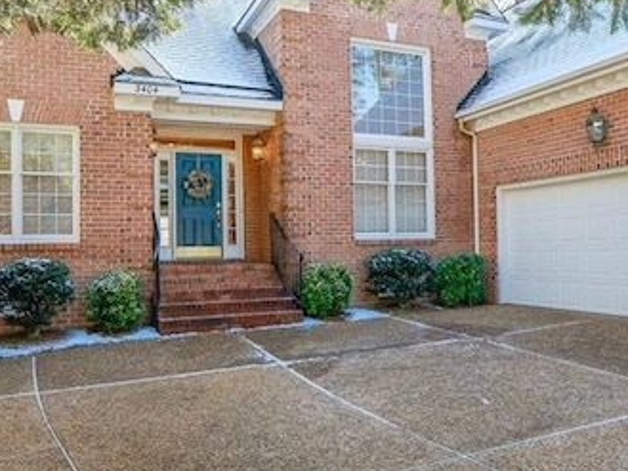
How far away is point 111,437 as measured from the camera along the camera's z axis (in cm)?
433

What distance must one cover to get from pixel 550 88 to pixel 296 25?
14.6ft

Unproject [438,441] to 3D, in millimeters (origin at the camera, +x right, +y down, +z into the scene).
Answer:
(855, 1410, 4059)

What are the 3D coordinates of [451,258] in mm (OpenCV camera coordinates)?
(2537, 417, 10835)

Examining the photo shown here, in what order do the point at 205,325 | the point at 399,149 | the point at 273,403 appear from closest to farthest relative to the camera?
the point at 273,403, the point at 205,325, the point at 399,149

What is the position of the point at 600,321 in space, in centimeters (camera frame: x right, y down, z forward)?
(407, 122, 833)

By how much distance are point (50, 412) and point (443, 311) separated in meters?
6.80

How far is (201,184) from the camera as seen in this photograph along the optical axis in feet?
38.3

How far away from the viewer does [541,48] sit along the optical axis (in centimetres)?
1111

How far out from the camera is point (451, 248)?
1146 cm

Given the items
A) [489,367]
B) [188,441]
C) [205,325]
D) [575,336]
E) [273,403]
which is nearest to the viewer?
[188,441]

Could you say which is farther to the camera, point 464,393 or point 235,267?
point 235,267

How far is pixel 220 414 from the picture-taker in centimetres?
479

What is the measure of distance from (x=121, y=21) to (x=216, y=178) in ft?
21.5

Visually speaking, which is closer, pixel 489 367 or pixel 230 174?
pixel 489 367

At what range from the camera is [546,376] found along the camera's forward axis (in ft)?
18.4

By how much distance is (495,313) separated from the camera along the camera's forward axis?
9653 millimetres

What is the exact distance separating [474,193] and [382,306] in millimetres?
3024

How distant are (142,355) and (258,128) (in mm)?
5405

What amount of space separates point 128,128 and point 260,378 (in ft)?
16.8

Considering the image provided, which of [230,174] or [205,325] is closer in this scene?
[205,325]

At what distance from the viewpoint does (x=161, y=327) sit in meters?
8.49

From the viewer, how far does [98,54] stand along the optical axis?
29.7ft
